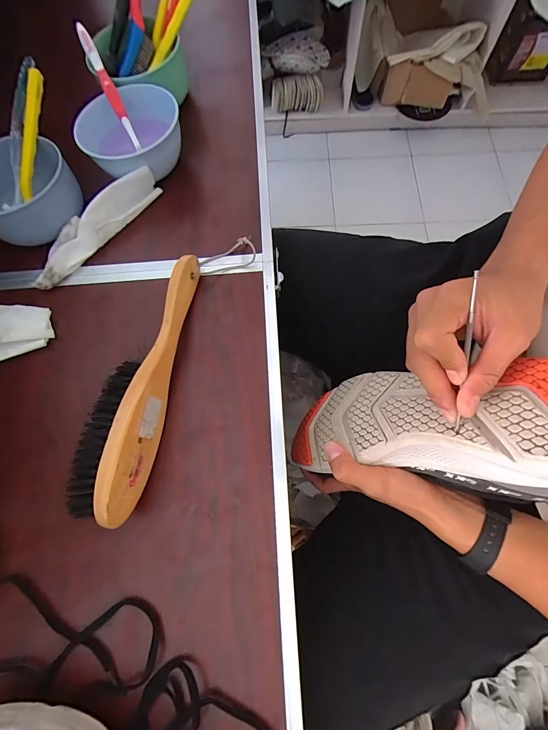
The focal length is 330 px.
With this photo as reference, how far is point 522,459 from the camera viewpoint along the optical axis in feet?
0.708

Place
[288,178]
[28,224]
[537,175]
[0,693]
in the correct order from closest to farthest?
[0,693] < [537,175] < [28,224] < [288,178]

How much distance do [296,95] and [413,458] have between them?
1.246 metres

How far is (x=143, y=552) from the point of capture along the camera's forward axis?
266 mm

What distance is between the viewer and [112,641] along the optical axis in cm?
24.7

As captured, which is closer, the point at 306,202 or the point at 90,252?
the point at 90,252

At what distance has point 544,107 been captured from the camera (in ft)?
3.581

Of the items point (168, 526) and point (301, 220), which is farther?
point (301, 220)

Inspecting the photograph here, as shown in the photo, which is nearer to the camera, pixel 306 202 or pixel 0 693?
pixel 0 693

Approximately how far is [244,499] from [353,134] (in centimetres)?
128.9

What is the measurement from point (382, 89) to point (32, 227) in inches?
47.43

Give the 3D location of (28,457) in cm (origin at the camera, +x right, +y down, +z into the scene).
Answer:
(-22.0, 8.3, 29.4)

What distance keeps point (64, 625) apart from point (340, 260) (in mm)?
432

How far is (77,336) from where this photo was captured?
1.076ft

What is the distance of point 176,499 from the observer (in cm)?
27.7

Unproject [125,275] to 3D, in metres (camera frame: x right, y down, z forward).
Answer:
(-0.155, -0.093, 0.341)

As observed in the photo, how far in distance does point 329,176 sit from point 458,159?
45.3 cm

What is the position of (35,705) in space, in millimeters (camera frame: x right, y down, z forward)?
(-160, 228, 219)

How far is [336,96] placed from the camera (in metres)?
1.093

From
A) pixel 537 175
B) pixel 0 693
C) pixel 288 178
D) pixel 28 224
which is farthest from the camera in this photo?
pixel 288 178

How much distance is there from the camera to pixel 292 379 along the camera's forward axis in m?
0.644

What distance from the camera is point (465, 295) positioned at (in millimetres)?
220

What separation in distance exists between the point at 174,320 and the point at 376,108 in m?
1.220
